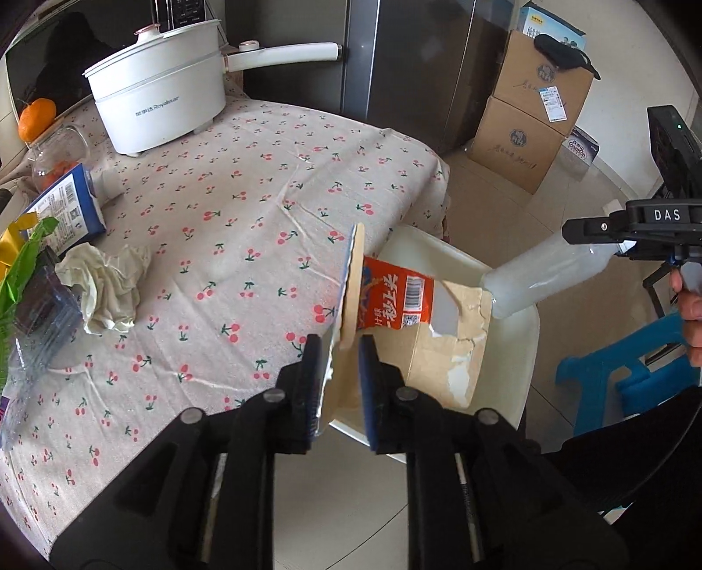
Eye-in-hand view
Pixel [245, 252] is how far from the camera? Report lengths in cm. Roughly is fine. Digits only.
20
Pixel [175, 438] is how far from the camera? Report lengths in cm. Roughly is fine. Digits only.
5
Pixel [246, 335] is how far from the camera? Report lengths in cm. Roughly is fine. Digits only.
17
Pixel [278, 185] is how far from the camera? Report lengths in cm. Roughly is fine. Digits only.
25
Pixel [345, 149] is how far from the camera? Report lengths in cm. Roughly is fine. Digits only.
28
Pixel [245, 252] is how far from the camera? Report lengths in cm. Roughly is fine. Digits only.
20
